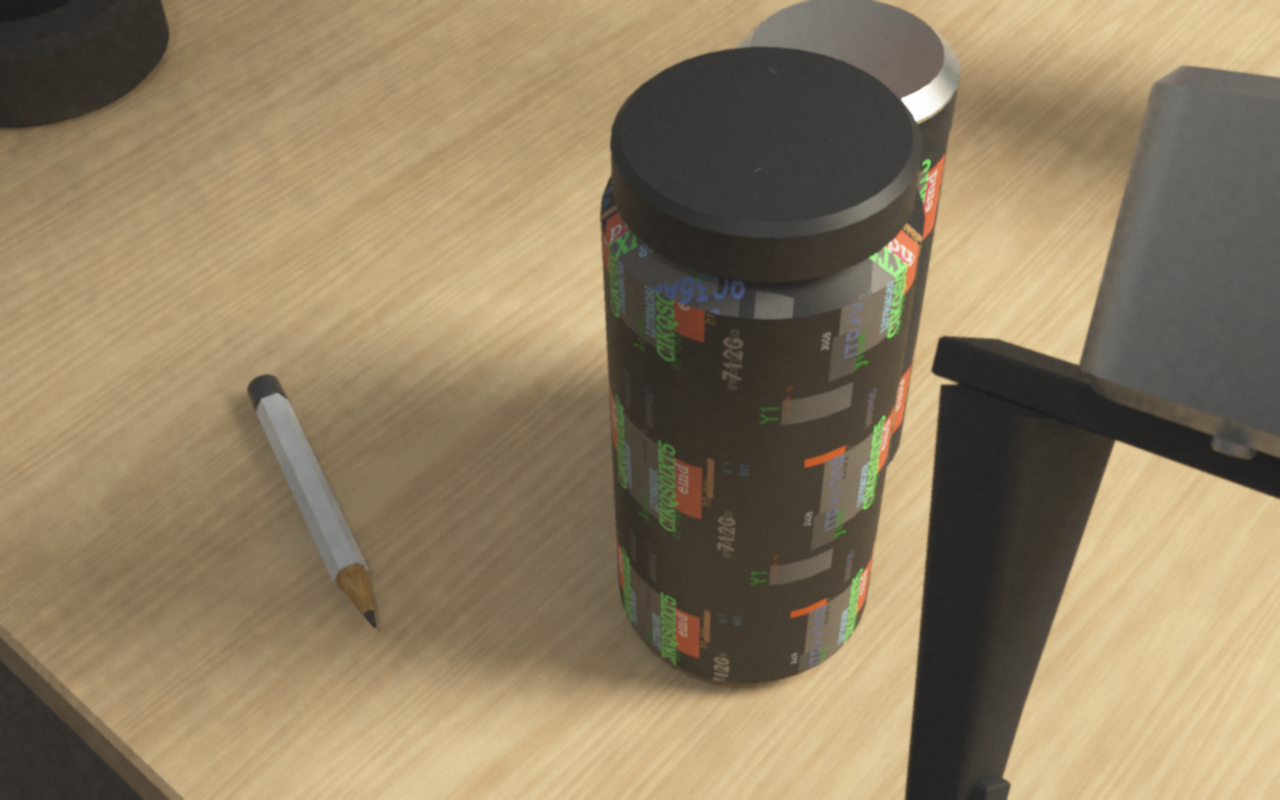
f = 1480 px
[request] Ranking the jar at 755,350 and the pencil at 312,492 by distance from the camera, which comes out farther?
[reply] It would be the pencil.
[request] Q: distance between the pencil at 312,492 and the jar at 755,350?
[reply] The distance is about 17.6cm.
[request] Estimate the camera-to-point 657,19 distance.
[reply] It's roughly 59.9cm from the lens.
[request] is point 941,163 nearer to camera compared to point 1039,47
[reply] Yes
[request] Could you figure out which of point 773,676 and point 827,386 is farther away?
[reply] Point 773,676, by depth.
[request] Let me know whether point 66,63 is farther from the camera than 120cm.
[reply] No
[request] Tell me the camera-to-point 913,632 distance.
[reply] Around 39.3cm.
